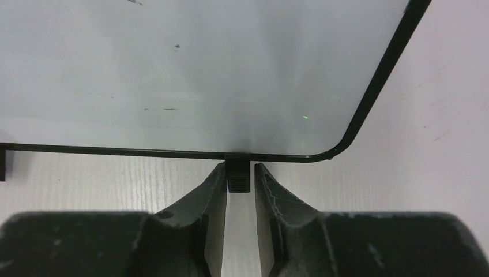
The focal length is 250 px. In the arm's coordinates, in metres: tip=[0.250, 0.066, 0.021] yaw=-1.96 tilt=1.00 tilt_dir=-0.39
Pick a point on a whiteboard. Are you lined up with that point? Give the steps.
Whiteboard: at (221, 76)
Spot straight below the gripper: (240, 167)
Error right in the image: about -0.008 m
Error up in the image: about 0.035 m
Image right, in the arm's axes = (cos(yaw), sin(yaw)) = (cos(-1.96), sin(-1.96)) = (-0.379, -0.925)
Image up, in the arm's axes = (-sin(yaw), cos(yaw)) = (0.925, -0.379)
Move = error right * image right + error up * image up = -0.008 * (-0.379, -0.925) + 0.035 * (0.925, -0.379) = (0.035, -0.006) m
Goal = tip + move = (0.250, 0.066) + (0.035, -0.006) = (0.285, 0.060) m
Distance to move = sqrt(0.035^2 + (-0.006)^2) = 0.036 m
Lined up (within 0.02 m)? 0.036 >= 0.02, so no
